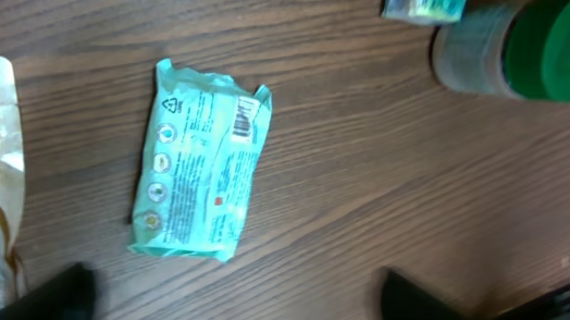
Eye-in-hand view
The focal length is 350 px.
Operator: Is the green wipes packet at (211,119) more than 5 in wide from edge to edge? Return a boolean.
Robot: False
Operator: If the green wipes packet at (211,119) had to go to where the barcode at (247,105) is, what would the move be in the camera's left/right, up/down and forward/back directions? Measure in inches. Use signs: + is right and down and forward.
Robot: (+0.9, -0.4, +0.3)
